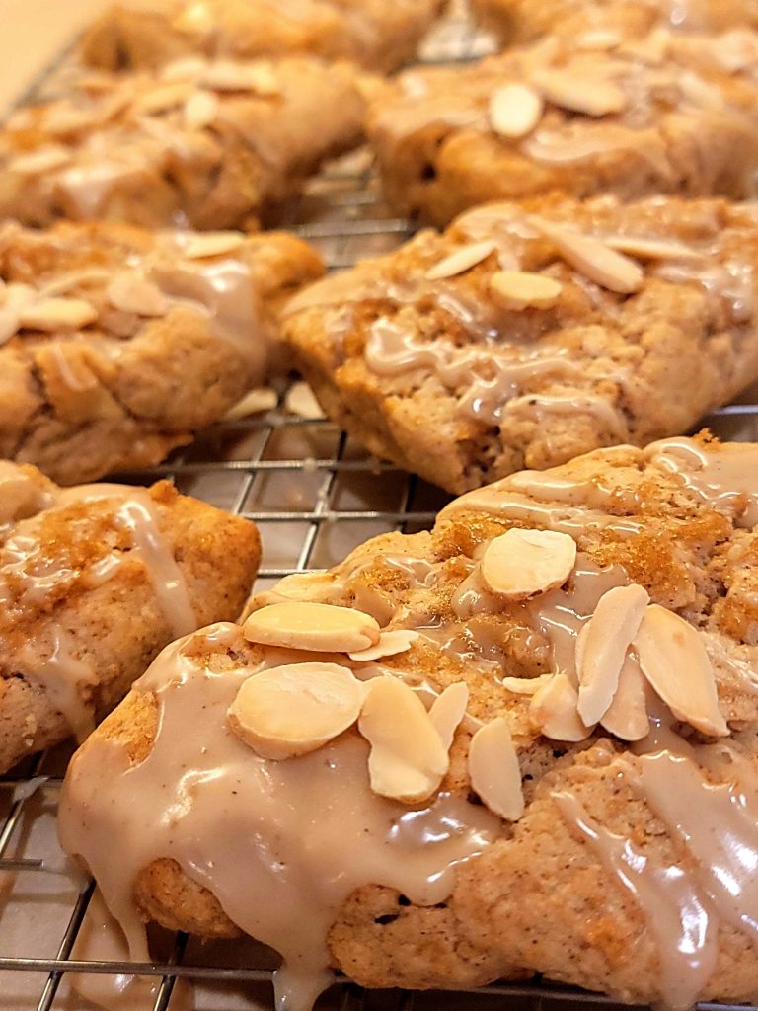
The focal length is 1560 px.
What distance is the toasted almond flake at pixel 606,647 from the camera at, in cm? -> 19.1
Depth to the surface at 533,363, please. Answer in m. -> 0.245
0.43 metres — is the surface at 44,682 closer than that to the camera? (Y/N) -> Y
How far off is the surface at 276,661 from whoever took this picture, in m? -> 0.199
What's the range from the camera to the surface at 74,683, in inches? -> 8.5
